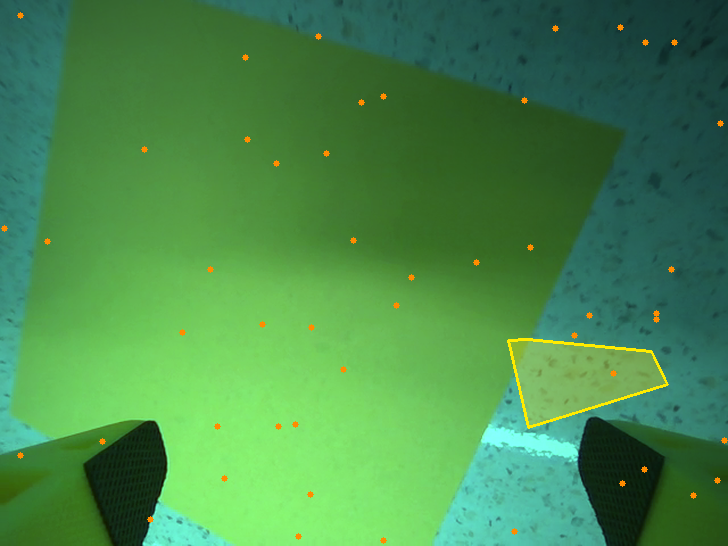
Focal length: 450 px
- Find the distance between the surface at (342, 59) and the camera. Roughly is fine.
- Depth: 14 cm.
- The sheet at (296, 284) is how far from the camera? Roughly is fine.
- Estimated at 15 cm.
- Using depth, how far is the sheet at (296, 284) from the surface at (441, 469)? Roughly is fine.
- They're about 8 cm apart.
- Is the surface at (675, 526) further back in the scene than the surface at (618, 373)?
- No.
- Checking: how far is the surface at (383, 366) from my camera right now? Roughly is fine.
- Around 15 cm.
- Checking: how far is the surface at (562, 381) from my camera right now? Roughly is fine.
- That's 13 cm.
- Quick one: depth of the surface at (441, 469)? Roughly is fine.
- 15 cm, roughly.
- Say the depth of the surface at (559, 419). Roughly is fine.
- It's 14 cm away.
